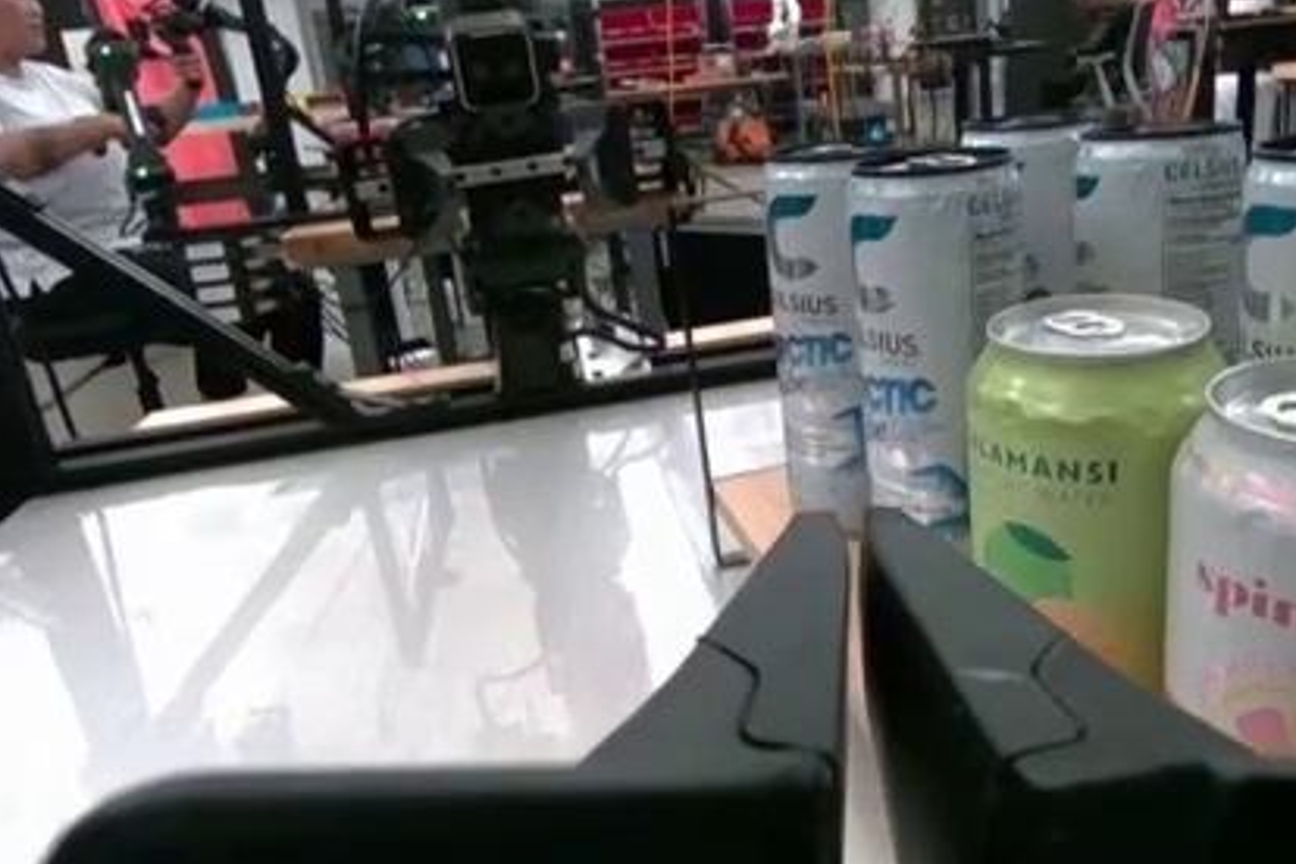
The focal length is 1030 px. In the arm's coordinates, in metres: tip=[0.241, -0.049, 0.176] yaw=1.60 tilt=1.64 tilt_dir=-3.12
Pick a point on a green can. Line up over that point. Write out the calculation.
Green can: pixel (1097, 367)
Where the gripper would land: below the image
Offset right in the image ≈ 0.067 m
Offset up in the image ≈ 0.131 m
Image right, in the arm's axes = (cos(yaw), sin(yaw)) = (cos(1.60), sin(1.60)) = (-0.029, 1.000)
Image up, in the arm's axes = (-sin(yaw), cos(yaw)) = (-1.000, -0.029)
Move = offset right × image right + offset up × image up = 0.067 × (-0.029, 1.000) + 0.131 × (-1.000, -0.029) = (-0.133, 0.063) m
Goal = tip + move = (0.241, -0.049) + (-0.133, 0.063) = (0.108, 0.014) m
Length of the move = √((-0.133)² + 0.063²) = 0.147 m
Lined up already (within 0.02 m)? 0.147 ≥ 0.02, so no
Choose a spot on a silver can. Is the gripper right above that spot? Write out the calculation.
Silver can: pixel (809, 264)
Where the gripper would land: below the image
Offset right in the image ≈ 0.008 m
Offset up in the image ≈ 0.291 m
Image right, in the arm's axes = (cos(yaw), sin(yaw)) = (cos(1.60), sin(1.60)) = (-0.029, 1.000)
Image up, in the arm's axes = (-sin(yaw), cos(yaw)) = (-1.000, -0.029)
Move = offset right × image right + offset up × image up = 0.008 × (-0.029, 1.000) + 0.291 × (-1.000, -0.029) = (-0.291, 0.000) m
Goal = tip + move = (0.241, -0.049) + (-0.291, 0.000) = (-0.050, -0.049) m
Length of the move = √((-0.291)² + 0.000²) = 0.291 m
Lined up (within 0.02 m)? 0.291 ≥ 0.02, so no
